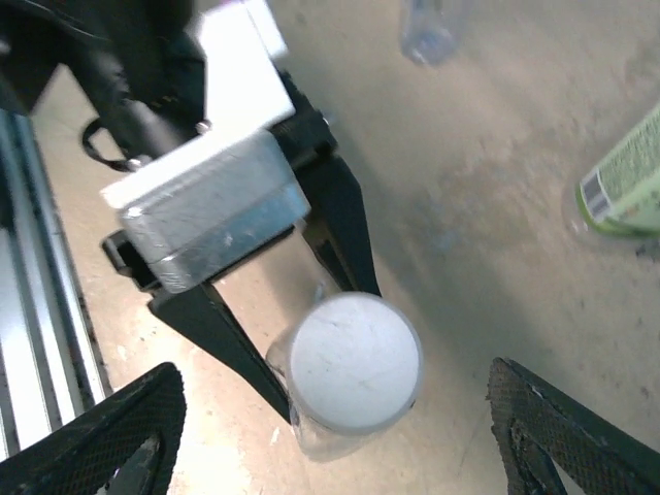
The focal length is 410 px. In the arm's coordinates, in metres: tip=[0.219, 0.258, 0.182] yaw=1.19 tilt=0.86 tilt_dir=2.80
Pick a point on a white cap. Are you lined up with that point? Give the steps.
White cap: pixel (354, 373)
Spot straight below the gripper: (339, 385)
Error right in the picture ~ 0.004 m
Error up in the picture ~ 0.004 m
Picture right, in the arm's axes = (cos(yaw), sin(yaw)) = (cos(1.19), sin(1.19)) = (0.372, 0.928)
Picture up, in the arm's axes = (-sin(yaw), cos(yaw)) = (-0.928, 0.372)
Move = error right * picture right + error up * picture up = 0.004 * (0.372, 0.928) + 0.004 * (-0.928, 0.372) = (-0.002, 0.005) m
Target = tip + move = (0.219, 0.258) + (-0.002, 0.005) = (0.217, 0.263) m
Distance to move = sqrt((-0.002)**2 + 0.005**2) = 0.005 m
Lined up (within 0.02 m)? 0.005 < 0.02, so yes
